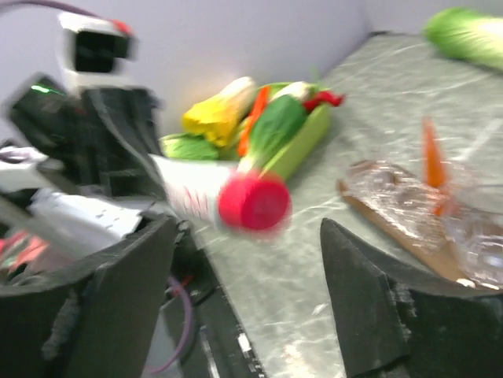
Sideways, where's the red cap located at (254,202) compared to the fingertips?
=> Right by 4 millimeters
